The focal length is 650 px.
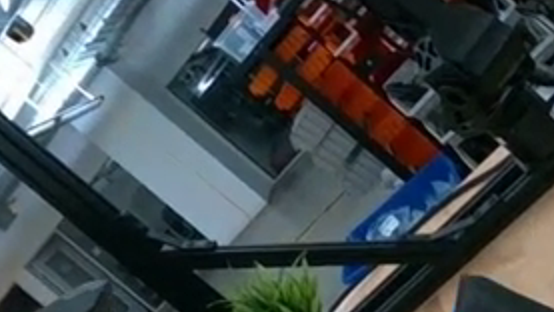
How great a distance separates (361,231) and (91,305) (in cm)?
257.5

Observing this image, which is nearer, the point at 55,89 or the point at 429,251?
the point at 429,251

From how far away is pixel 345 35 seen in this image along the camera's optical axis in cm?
253.1

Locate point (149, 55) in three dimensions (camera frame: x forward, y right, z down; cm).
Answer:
(540.4, -108.6, -84.6)

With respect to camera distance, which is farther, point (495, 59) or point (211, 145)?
point (211, 145)

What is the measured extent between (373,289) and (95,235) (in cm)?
31.9

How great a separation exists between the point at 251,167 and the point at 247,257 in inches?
189.09

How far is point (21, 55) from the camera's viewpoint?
15.168 feet

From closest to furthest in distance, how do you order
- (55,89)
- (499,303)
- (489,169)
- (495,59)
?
(499,303) < (495,59) < (489,169) < (55,89)

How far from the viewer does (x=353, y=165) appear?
2886mm

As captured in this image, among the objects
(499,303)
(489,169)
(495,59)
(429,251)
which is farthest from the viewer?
(489,169)

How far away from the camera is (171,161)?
5.480 metres

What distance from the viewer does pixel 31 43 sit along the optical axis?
4.635m

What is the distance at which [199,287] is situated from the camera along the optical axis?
0.682 metres

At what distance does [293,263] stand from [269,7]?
2.280 metres

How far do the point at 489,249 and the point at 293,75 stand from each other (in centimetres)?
207.9

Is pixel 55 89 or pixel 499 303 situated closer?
pixel 499 303

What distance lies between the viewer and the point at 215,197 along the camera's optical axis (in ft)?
18.008

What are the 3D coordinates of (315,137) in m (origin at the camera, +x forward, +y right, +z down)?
(2.870, 0.159, -0.080)

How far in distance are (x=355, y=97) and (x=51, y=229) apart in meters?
3.026

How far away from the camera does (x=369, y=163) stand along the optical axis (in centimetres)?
286.1

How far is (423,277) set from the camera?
2.183 feet

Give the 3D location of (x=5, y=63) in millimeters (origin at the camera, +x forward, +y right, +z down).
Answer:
(4605, -2003, -685)
